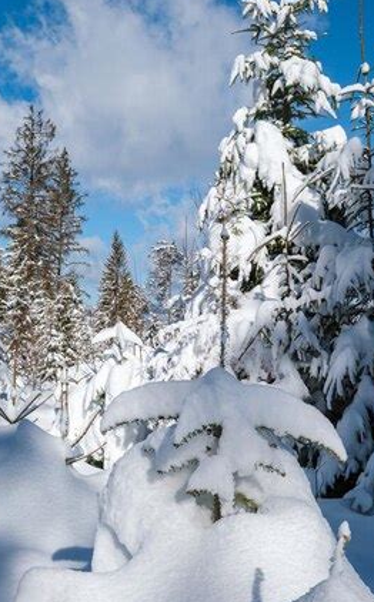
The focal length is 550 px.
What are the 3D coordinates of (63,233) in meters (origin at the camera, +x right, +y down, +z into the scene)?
(-6.92, -3.76, 31.57)

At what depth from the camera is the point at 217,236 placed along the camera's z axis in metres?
7.99

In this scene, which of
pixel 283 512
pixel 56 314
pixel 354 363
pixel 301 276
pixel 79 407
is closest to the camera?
pixel 283 512

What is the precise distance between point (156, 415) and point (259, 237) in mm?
5234

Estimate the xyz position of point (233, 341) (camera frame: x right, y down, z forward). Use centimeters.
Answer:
(59, 52, 696)

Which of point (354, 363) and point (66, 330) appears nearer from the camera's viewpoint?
point (354, 363)

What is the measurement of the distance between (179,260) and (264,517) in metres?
29.3

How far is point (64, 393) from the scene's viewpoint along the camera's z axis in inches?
555

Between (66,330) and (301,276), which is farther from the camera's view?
(66,330)

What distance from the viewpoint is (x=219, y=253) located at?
7795 mm

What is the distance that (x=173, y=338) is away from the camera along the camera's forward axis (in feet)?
28.0

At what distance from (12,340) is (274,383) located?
2084 cm

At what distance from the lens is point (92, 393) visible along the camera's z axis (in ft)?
34.4

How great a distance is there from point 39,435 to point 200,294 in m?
3.51

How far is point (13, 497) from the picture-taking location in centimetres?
480

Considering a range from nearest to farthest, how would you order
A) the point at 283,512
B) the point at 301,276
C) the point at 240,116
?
the point at 283,512 < the point at 301,276 < the point at 240,116

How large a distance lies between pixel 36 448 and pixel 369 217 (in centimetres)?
463

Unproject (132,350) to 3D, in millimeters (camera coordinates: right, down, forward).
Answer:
(-1113, 1003, 11172)

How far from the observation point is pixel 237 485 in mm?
2774

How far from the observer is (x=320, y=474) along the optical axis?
5.91 meters

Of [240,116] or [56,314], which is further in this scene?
[56,314]

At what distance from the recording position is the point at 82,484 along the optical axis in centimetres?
536

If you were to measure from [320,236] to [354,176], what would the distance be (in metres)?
0.81
